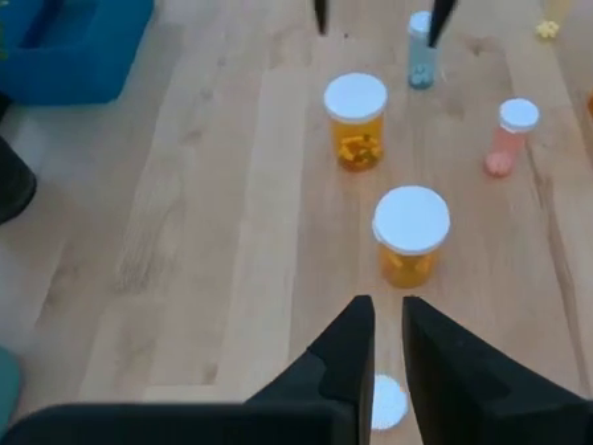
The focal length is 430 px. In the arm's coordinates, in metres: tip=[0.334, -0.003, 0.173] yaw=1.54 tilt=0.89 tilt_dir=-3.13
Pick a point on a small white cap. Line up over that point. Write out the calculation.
Small white cap: at (384, 400)
Where the gripper would land: (385, 405)
Offset right in the image ≈ 0.000 m
Offset up in the image ≈ 0.002 m
Image right, in the arm's axes = (cos(yaw), sin(yaw)) = (cos(1.54), sin(1.54)) = (0.031, 1.000)
Image up, in the arm's axes = (-sin(yaw), cos(yaw)) = (-1.000, 0.031)
Move = offset right · image right + offset up · image up = 0.000 · (0.031, 1.000) + 0.002 · (-1.000, 0.031) = (-0.002, 0.000) m
Target = tip + move = (0.334, -0.003) + (-0.002, 0.000) = (0.332, -0.003) m
Distance to move = √((-0.002)² + 0.000²) = 0.002 m
Lined up to begin with (within 0.02 m)? 0.002 < 0.02, so yes
